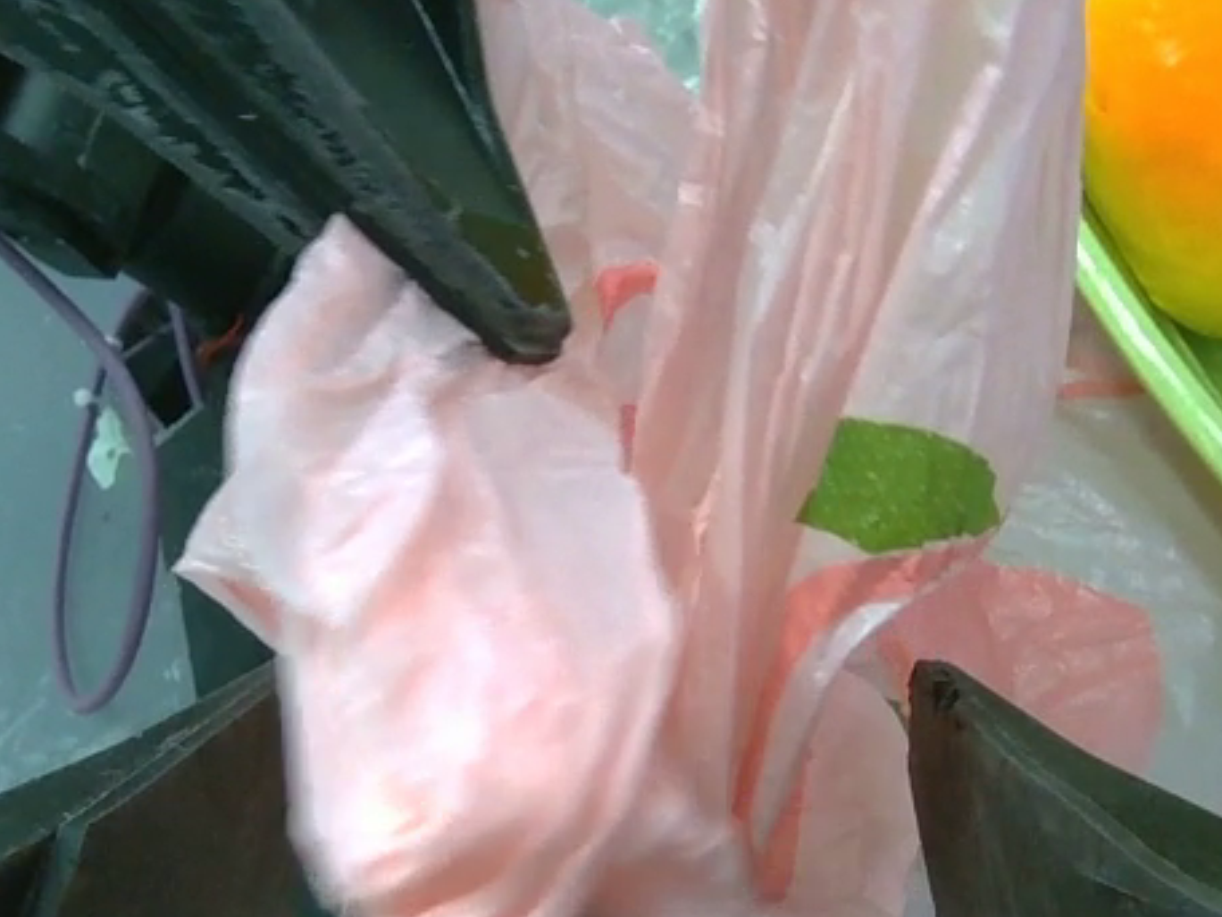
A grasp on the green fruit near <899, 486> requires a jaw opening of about 11 mm.
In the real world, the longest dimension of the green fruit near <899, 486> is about 17 mm.
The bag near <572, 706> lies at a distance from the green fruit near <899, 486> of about 36 mm.
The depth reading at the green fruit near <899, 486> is 106 mm.
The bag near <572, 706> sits 98 mm from the camera.
